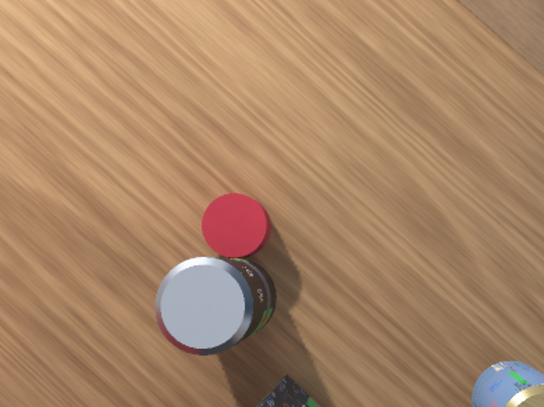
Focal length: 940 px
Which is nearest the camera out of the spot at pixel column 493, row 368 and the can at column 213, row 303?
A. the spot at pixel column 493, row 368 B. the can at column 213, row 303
B. the can at column 213, row 303

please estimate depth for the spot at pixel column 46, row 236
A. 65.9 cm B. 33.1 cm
A. 65.9 cm

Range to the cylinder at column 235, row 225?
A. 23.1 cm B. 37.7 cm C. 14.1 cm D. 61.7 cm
D. 61.7 cm

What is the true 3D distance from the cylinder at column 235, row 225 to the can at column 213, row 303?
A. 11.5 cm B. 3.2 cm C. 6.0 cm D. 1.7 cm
A. 11.5 cm

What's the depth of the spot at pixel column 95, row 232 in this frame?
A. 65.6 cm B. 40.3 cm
A. 65.6 cm

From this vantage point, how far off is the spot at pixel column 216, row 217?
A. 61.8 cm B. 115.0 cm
A. 61.8 cm

